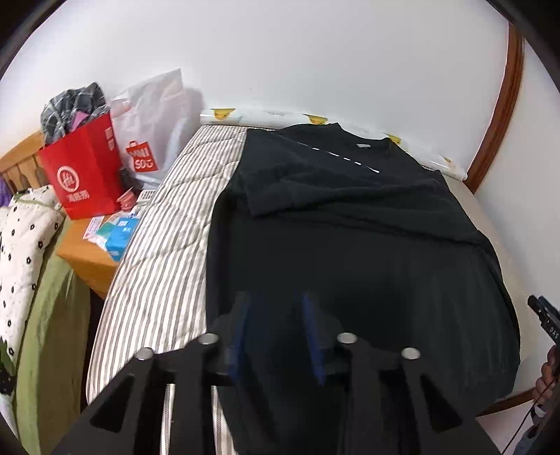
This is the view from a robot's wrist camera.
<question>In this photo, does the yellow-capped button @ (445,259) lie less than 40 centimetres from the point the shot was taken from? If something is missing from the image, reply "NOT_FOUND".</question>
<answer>NOT_FOUND</answer>
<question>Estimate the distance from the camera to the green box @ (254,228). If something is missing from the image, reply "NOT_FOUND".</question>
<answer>NOT_FOUND</answer>
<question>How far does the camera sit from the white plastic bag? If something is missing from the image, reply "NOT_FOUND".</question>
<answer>About 38.1 centimetres.</answer>
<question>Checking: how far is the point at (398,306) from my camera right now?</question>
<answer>About 20.7 centimetres.</answer>
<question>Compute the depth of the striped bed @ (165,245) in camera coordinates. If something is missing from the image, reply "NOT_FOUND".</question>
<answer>About 23.3 centimetres.</answer>
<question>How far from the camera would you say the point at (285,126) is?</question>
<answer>About 47.3 centimetres.</answer>
